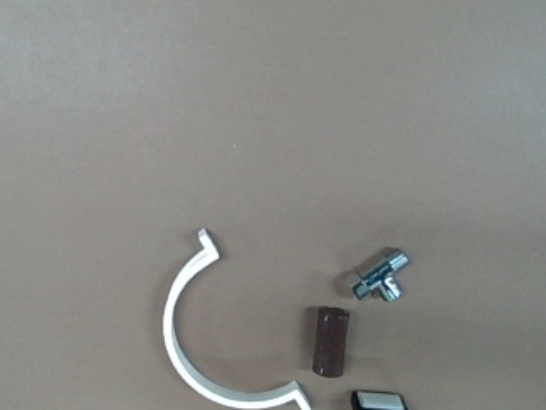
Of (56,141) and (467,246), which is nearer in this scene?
(56,141)

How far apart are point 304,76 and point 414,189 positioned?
145 millimetres

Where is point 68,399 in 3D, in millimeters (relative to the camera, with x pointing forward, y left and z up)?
(627, 205, -195)

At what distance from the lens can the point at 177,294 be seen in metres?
0.603

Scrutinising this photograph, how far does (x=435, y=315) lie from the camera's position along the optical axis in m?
0.642

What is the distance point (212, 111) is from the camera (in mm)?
600

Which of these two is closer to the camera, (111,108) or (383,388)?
(111,108)

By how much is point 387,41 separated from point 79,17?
278mm

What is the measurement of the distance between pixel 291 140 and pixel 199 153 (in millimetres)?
86

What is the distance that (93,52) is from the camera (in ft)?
1.918

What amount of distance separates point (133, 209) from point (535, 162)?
14.70 inches

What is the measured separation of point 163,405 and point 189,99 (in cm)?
30.0

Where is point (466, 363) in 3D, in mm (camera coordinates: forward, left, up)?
(651, -186, -155)

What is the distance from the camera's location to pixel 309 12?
0.595 m

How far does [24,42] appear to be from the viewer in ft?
1.898

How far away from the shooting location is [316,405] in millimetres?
646

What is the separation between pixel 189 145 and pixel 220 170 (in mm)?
38

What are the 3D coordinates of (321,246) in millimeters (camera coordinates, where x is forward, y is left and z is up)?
(625, -44, -39)

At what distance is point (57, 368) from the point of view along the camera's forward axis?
2.041 feet

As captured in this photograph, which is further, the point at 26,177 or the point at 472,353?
the point at 472,353

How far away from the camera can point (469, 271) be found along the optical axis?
0.638 metres
